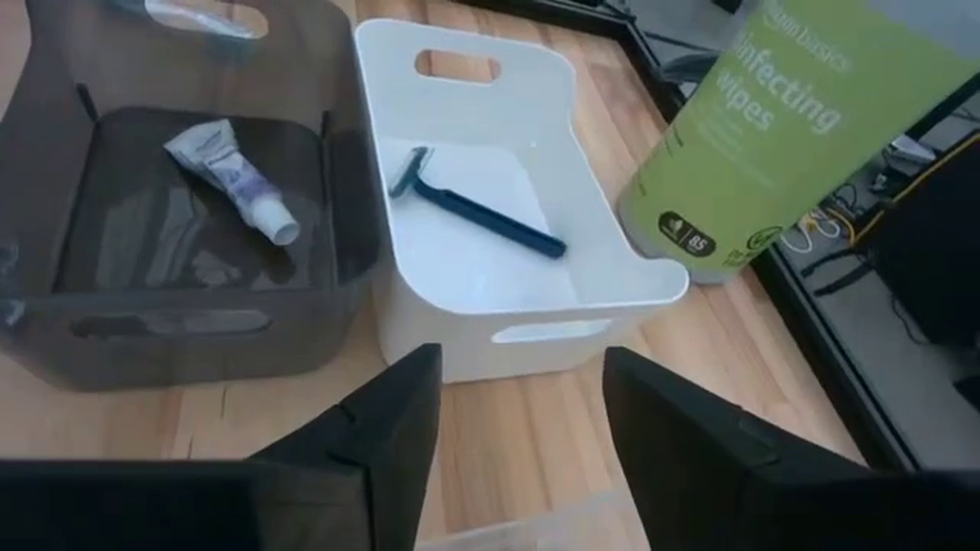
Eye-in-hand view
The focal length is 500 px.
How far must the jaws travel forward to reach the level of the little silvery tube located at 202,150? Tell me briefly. About 17.3 cm, forward only.
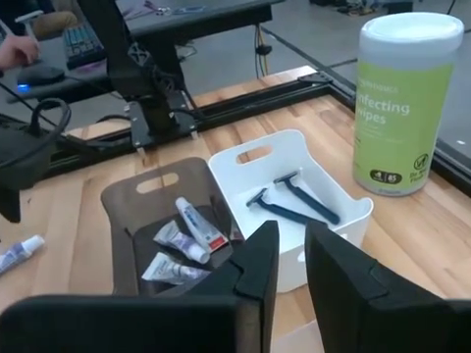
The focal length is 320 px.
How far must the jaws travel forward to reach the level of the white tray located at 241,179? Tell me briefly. About 33.9 cm, forward only.
